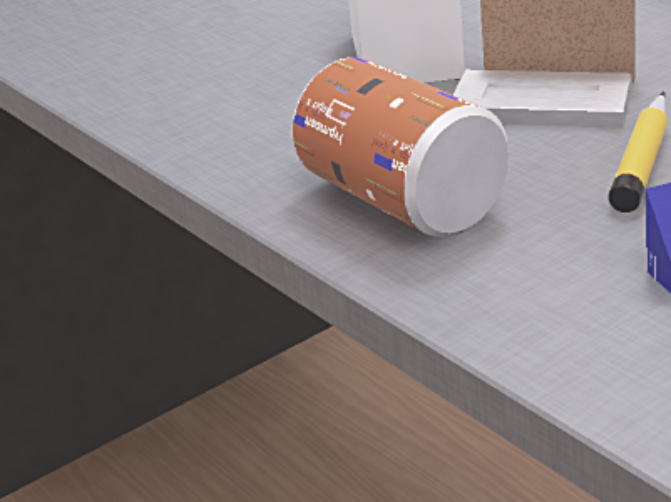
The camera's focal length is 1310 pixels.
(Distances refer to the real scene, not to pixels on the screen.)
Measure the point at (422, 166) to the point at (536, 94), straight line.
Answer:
0.196 m
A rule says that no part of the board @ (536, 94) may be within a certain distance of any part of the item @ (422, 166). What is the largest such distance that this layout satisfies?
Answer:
0.054 m
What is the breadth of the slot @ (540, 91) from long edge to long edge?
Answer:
0.024 m
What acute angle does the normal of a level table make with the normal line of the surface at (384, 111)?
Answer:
30°
